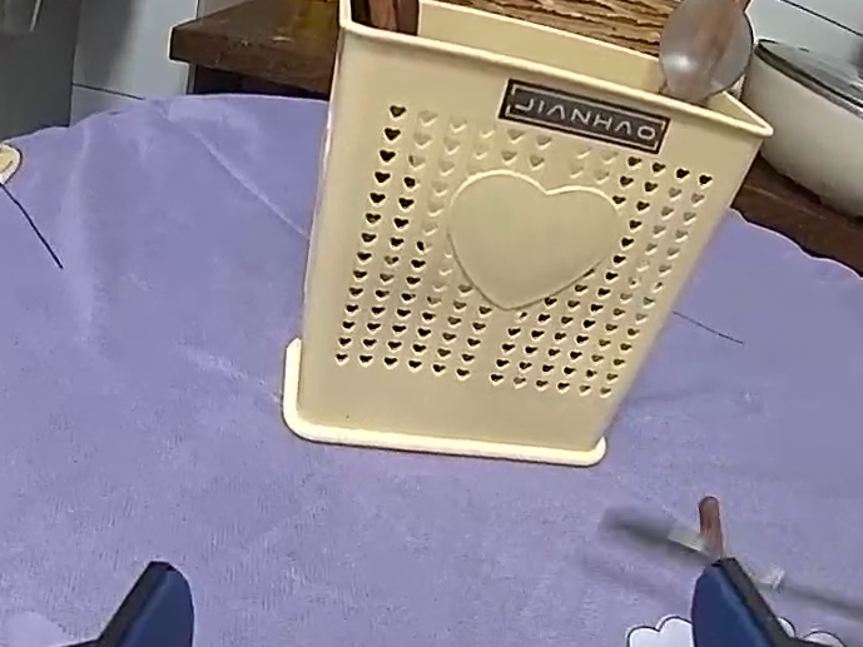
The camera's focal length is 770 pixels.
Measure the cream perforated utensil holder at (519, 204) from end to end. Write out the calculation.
Actual size ≈ 16.7 cm
Edges: (494, 456), (560, 31)
Size in the image = sqrt((560 - 494)^2 + (456 - 31)^2) = 430 px
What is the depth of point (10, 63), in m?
0.697
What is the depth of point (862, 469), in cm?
35.0
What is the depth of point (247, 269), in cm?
36.8
